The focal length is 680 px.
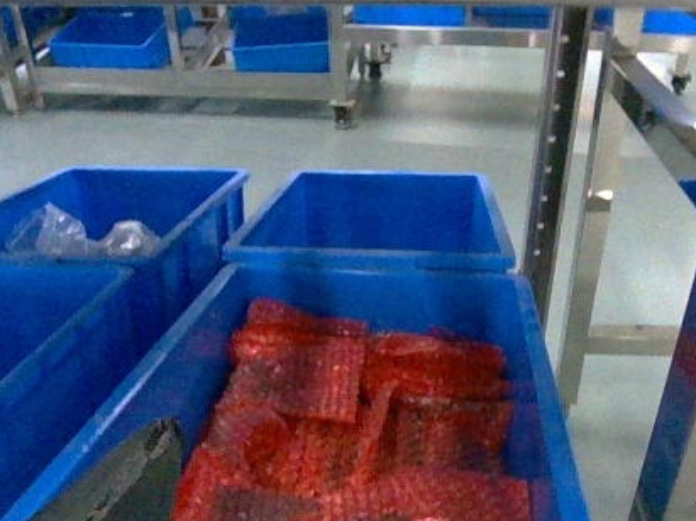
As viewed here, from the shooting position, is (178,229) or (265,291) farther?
(178,229)

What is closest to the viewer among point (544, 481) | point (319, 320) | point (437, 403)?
point (544, 481)

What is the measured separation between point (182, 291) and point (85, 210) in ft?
1.483

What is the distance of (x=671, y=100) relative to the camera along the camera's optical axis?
0.666 m

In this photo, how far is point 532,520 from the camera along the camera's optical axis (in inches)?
19.19

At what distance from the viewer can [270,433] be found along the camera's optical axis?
593 millimetres

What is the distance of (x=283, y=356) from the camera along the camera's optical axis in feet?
2.364

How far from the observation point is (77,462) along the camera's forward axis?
45.2 centimetres

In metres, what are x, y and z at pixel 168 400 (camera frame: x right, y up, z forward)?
(-0.155, -0.122, 0.596)

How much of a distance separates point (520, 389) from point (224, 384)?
32.0cm

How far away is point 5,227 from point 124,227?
185mm

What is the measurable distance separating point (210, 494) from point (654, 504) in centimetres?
31.4

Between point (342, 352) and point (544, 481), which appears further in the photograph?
point (342, 352)

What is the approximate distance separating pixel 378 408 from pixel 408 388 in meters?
0.053

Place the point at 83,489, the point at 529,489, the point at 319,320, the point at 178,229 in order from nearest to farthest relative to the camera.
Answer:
1. the point at 83,489
2. the point at 529,489
3. the point at 319,320
4. the point at 178,229

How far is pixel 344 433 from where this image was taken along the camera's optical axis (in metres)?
0.634

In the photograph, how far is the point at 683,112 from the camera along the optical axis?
623 millimetres

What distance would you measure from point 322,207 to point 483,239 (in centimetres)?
35.4

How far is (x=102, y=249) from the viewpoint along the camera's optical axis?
1095 mm

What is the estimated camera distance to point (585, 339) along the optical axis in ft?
3.648

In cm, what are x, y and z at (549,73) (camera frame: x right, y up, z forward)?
(28.2, 26.1, 93.8)

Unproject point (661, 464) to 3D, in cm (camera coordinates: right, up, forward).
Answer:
(20.6, -13.5, 42.9)

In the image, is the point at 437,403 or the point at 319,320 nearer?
the point at 437,403
